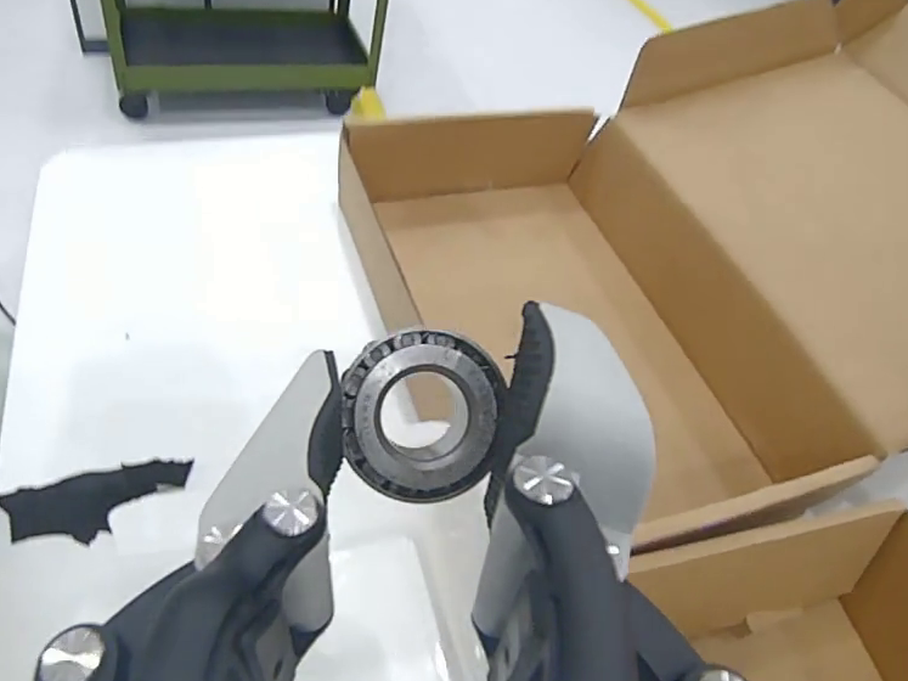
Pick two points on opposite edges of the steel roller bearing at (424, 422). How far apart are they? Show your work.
Physical span ≈ 3.5 cm
Edge pixels: (424, 330), (424, 501)
Apparent span = 501 − 330 = 171 px
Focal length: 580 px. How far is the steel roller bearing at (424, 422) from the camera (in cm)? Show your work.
Depth = focal length × physical span / apparent span = 580 × 3.5 / 171 = 11.9 cm
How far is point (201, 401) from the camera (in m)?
0.34
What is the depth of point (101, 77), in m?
1.54
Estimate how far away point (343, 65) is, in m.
1.46
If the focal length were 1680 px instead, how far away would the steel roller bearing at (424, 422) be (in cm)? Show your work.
Depth = focal length × physical span / apparent span = 1680 × 3.5 / 171 = 34.4 cm
